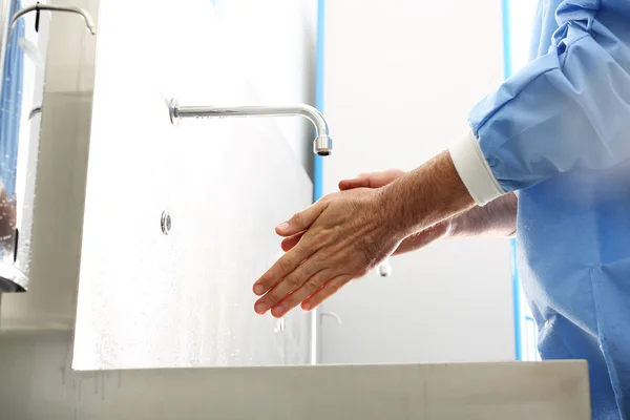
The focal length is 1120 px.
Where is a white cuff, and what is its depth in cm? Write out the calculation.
Pixel: (475, 170)
Edge pixels: (460, 140), (490, 201)
Size in pixels = √((490 - 460)² + (201 - 140)²) = 68 px
True size ≈ 7.5 cm
Depth = focal length · true size / size in pixels = 1120 · 7.5 / 68 = 123.5 cm
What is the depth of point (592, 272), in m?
1.197
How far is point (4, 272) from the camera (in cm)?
103.5
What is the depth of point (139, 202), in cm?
133.0
